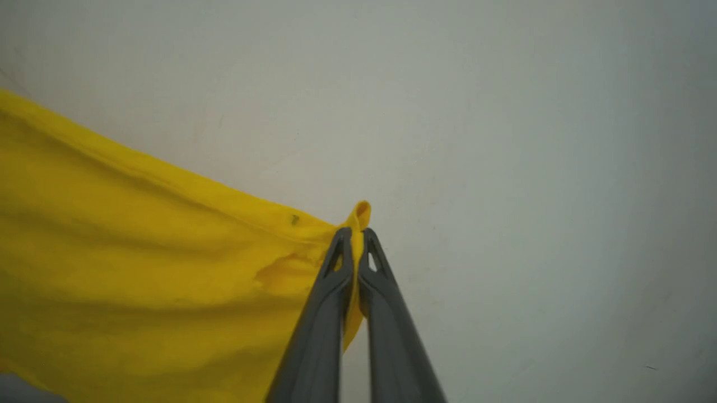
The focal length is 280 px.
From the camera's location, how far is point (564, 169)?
26.6cm

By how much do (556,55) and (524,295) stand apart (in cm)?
25.6

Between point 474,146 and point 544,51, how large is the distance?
105 millimetres

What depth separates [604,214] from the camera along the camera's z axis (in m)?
0.286

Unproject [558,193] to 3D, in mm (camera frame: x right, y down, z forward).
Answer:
(202, -6, 273)

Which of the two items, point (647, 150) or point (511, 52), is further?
point (647, 150)

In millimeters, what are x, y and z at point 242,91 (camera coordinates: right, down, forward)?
(-109, -104, 263)

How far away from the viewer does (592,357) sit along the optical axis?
355 millimetres

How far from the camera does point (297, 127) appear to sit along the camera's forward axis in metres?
0.263

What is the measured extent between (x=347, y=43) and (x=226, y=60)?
117 mm

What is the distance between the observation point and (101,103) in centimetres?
25.9

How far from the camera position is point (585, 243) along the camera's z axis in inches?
11.55

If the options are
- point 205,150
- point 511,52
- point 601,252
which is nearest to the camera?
point 511,52

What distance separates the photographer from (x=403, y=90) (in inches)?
9.27

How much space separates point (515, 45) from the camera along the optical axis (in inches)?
9.35

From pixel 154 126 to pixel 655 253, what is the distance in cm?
58.0

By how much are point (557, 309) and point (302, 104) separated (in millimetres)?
374

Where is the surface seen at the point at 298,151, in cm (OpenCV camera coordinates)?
(-5.6, -4.6, 26.6)

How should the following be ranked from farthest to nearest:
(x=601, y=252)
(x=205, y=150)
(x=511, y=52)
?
(x=601, y=252)
(x=205, y=150)
(x=511, y=52)

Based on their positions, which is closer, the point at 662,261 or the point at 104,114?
the point at 104,114

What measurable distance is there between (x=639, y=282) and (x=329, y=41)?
45.4cm

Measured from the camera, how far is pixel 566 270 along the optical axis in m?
0.304

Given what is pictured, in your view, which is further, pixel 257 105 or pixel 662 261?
pixel 662 261
